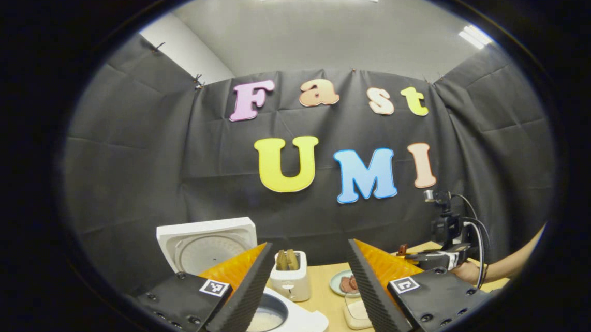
Can you tell how far the surface at x=286, y=278 is from the camera (mm)? Format: JSON Answer: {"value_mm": 438}
In this image, is the surface at x=285, y=84 over 2500 millimetres away from the camera? Format: JSON Answer: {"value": false}
Distance of the surface at x=413, y=163 relative to the surface at x=198, y=213 (mm)? Format: JSON Answer: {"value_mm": 1397}
